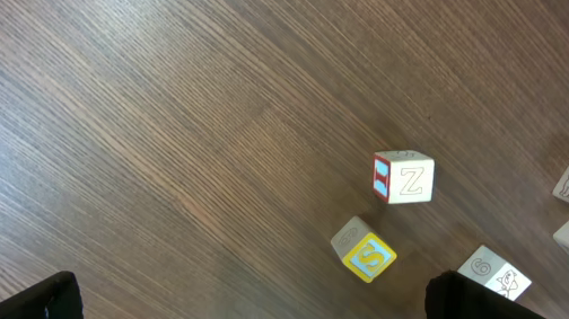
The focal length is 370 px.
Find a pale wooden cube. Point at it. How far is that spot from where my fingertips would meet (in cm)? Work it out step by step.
Where the fingertips would meet: at (256, 291), depth ≈ 9.5 cm
Pale wooden cube: at (403, 173), depth ≈ 24.2 cm
Ahead = object depth - fingertip depth = 24.2 - 9.5 = 14.7 cm
Right of the fingertips ≈ 9.6 cm
Down from the fingertips ≈ -2.6 cm
Straight-line distance = sqrt(ahead^2 + right^2 + down^2) = sqrt(14.7^2 + 9.6^2 + (-2.6)^2) = 17.7 cm
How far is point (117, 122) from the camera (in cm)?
24.9
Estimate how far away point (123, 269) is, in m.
0.275
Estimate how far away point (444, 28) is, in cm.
25.2
